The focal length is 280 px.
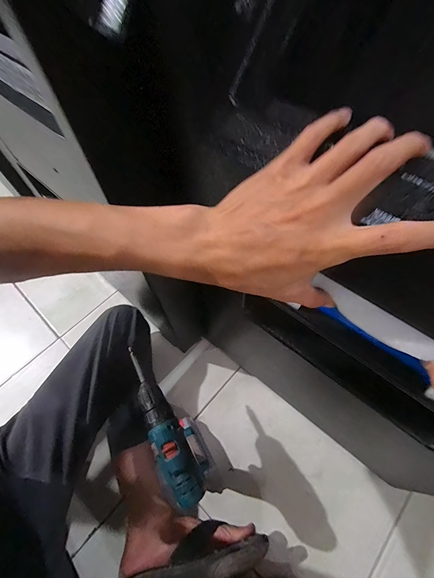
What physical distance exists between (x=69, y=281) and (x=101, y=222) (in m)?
0.686

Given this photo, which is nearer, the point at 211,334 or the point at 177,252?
the point at 177,252

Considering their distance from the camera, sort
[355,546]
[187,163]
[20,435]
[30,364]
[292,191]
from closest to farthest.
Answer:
[292,191]
[187,163]
[20,435]
[355,546]
[30,364]

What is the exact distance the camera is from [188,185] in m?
0.333

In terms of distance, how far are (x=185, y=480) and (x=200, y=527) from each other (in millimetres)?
171

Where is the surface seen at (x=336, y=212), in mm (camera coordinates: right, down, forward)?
(75, -48, 178)

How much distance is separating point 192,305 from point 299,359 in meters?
0.273

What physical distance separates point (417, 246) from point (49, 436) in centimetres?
54.7

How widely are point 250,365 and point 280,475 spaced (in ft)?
0.731

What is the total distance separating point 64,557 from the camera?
51.2 cm

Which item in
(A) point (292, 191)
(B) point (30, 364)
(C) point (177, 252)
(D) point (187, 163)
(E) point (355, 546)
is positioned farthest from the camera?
(B) point (30, 364)

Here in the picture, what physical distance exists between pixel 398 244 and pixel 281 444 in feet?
1.830

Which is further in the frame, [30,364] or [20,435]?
[30,364]

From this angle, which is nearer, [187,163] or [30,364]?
[187,163]

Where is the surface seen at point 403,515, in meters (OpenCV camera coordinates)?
(0.345, 0.420, 0.527)

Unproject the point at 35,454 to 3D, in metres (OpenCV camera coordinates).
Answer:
(-0.280, 0.256, 0.439)

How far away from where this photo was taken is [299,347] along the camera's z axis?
404mm

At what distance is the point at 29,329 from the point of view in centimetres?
74.7

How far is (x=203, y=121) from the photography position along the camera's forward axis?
0.291 metres

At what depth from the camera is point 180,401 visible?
64.1 cm

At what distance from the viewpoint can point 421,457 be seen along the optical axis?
1.507ft

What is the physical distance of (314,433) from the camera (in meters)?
0.599

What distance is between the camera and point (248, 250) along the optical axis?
0.628 feet
